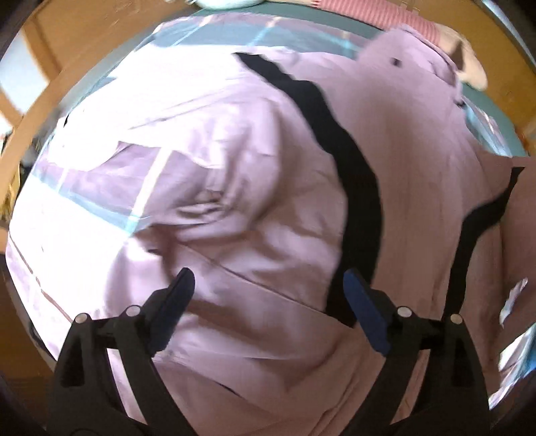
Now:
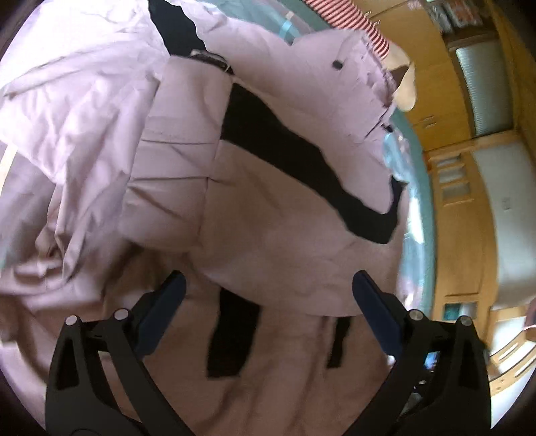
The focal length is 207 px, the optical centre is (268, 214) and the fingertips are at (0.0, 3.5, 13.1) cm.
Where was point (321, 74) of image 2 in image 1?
[388, 74]
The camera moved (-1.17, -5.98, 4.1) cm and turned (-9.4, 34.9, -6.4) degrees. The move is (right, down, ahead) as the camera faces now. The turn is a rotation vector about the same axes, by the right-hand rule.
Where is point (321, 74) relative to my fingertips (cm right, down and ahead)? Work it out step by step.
In image 1: (388, 74)
Lens distortion: too large to triangulate
Estimated depth ≈ 23.9 cm
Right of the camera ≈ 7.6 cm
Down from the camera ≈ -20.0 cm
From the fingertips = (right, down, depth) - fingertips = (7.6, -20.0, 23.9) - (0.0, 3.5, 13.1) = (7.6, -23.5, 10.8) cm
Between the fingers? no
